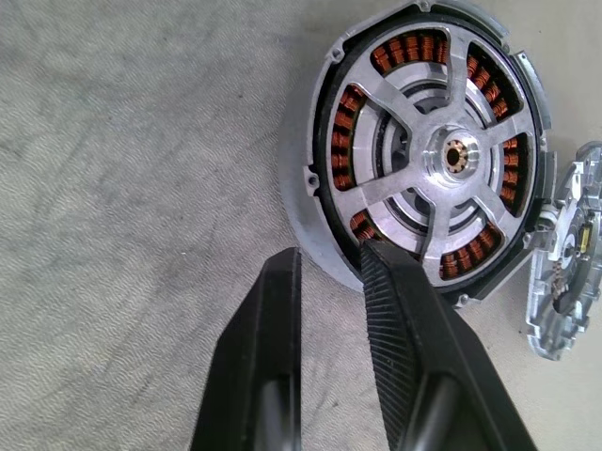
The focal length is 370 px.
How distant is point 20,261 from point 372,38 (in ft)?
0.368

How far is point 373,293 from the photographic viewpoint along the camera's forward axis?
0.282ft

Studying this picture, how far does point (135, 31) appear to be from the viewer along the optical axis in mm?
103

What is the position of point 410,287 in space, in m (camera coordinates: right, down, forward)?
(0.022, 0.012, 0.072)

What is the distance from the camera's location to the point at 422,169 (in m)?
0.111

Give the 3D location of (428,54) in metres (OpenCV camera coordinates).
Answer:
(0.042, -0.054, 0.116)

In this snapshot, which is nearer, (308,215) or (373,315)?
(373,315)

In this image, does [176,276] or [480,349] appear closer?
[480,349]

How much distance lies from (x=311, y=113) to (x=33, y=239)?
0.079 meters

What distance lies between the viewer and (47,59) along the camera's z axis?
9.5 centimetres

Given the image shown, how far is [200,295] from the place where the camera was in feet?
0.361

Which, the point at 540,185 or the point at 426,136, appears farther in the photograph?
the point at 540,185

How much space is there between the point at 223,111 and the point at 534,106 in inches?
4.26

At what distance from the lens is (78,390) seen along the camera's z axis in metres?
0.097

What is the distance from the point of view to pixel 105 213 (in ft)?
0.329

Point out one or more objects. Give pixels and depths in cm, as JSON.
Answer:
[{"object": "motor housing", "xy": [311, 203], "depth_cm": 10.3}, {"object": "spoked rotor", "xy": [442, 155], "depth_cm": 11.1}]

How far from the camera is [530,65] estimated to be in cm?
12.9
